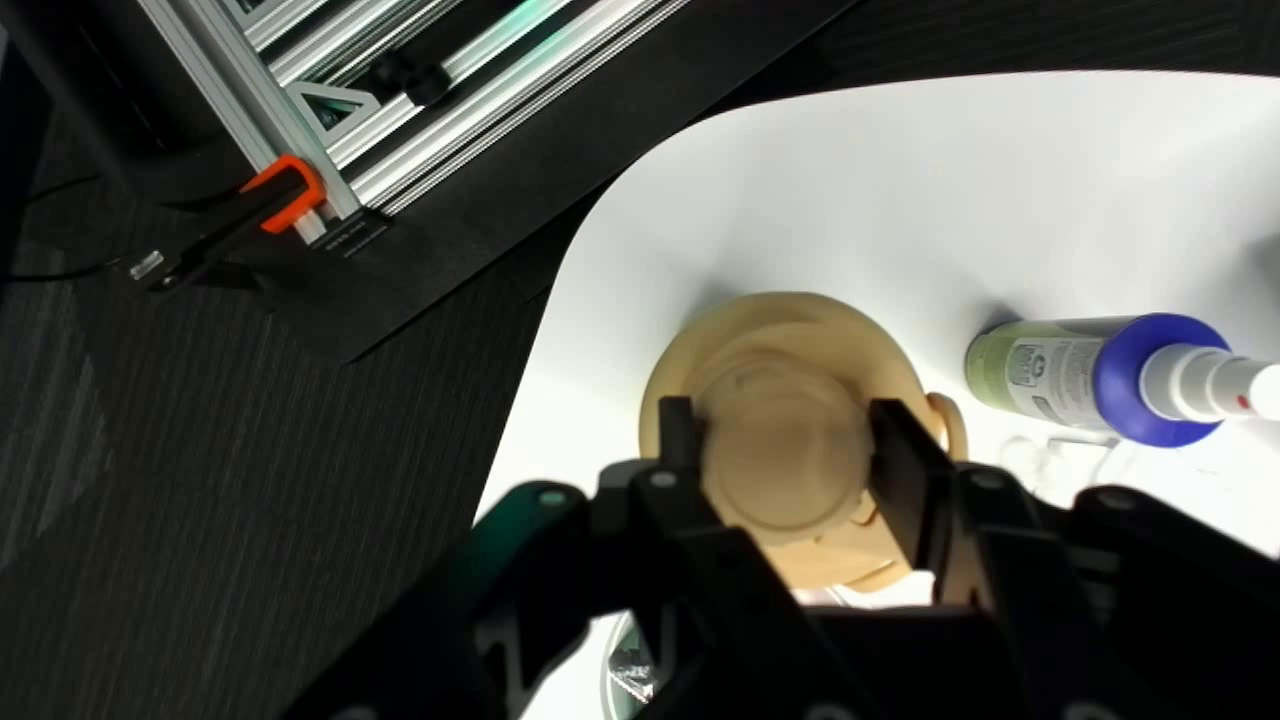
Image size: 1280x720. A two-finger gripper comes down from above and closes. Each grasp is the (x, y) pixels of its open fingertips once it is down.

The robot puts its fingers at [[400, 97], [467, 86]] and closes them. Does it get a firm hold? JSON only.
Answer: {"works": true}

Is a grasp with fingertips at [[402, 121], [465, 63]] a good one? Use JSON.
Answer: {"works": true}

